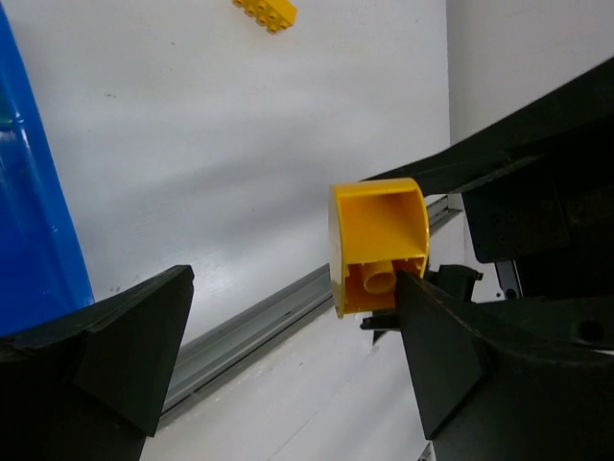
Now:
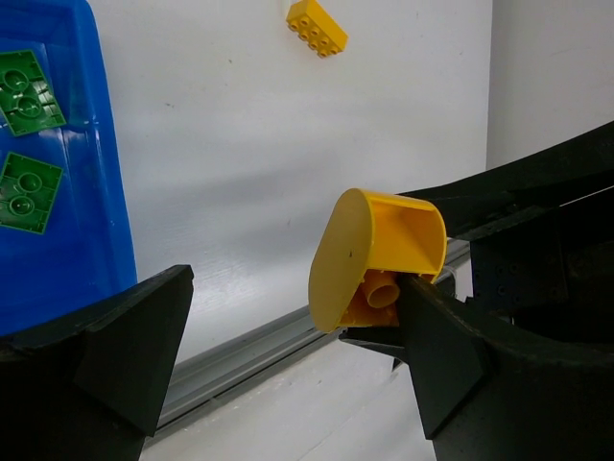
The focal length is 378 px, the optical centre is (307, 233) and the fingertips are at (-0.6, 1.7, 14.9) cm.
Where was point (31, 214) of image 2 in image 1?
out of view
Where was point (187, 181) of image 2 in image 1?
[138, 175]
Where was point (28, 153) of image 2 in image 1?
out of view
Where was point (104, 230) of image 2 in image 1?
[47, 236]
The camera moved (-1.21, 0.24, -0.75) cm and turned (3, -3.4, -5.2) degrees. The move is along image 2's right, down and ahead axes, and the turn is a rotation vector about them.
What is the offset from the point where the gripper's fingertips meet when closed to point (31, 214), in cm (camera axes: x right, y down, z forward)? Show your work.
Same point in image 1: out of view, so can't triangulate
Estimated depth ≈ 24.8 cm
Right of the camera ≈ -18.4 cm
Down from the camera ≈ -1.3 cm
Offset = (right, down, depth) - fingertips = (-18.4, -1.3, 24.8) - (-0.6, 1.7, 14.9) = (-17.8, -3.0, 9.9) cm
If I closed now, would that point be between the fingertips? no
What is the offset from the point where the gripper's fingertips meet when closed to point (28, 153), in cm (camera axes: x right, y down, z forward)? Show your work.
Same point in image 1: out of view, so can't triangulate
Estimated depth ≈ 25.4 cm
Right of the camera ≈ -19.0 cm
Down from the camera ≈ -5.5 cm
Offset = (right, down, depth) - fingertips = (-19.0, -5.5, 25.4) - (-0.6, 1.7, 14.9) = (-18.4, -7.2, 10.5) cm
If I closed now, would that point be between the fingertips? no
